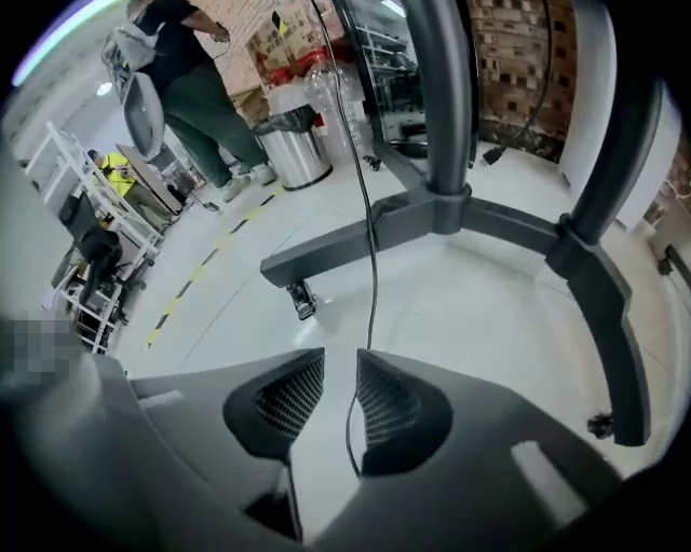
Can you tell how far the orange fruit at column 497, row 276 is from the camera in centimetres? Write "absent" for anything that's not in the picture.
absent
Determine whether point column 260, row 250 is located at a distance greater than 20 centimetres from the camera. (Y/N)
Y
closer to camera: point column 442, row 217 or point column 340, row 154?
point column 442, row 217
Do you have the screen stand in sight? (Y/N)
Y
